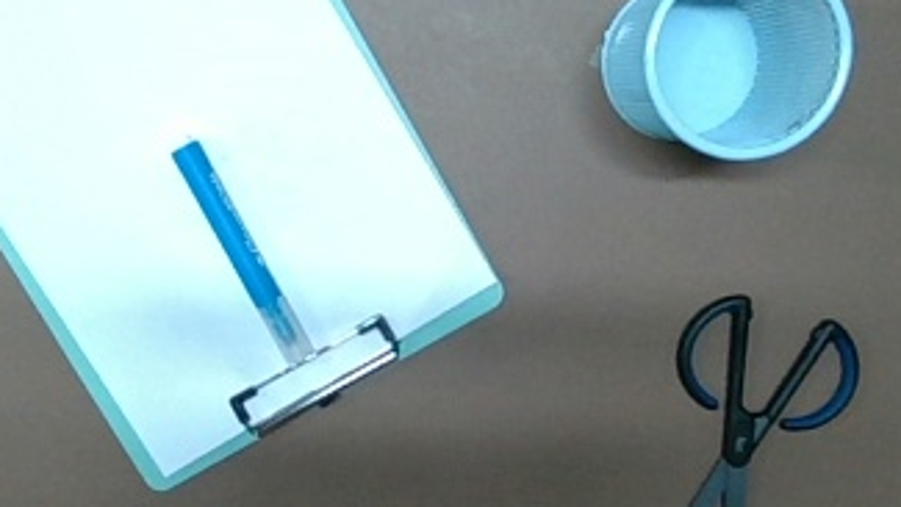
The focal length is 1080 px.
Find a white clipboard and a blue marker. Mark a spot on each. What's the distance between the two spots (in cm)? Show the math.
White clipboard: at (137, 6), depth: about 55.1 cm
Blue marker: at (203, 181), depth: about 55.0 cm
Gap in the image plane: about 9.7 cm
Depth gap = 55.1 - 55.0 = 0.1 cm
Total distance = sqrt(gap in the image plane^2 + depth gap^2) = sqrt(9.7^2 + 0.1^2) = 9.7 cm
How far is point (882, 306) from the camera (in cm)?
57.1
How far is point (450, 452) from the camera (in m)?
0.587
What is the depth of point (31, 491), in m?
0.593
